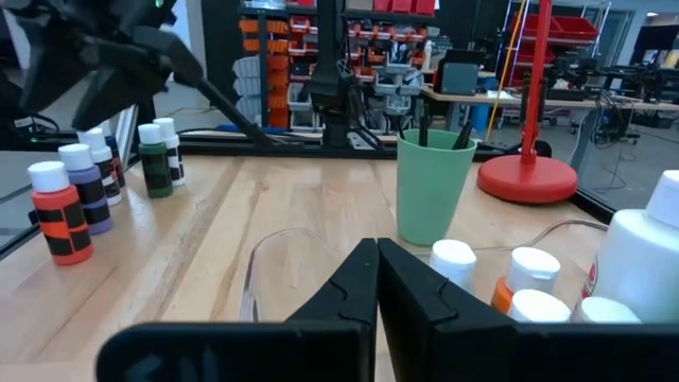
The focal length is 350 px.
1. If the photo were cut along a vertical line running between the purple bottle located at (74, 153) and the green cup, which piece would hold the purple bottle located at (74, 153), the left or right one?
Left
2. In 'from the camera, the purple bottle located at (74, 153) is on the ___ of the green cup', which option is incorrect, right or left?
Right
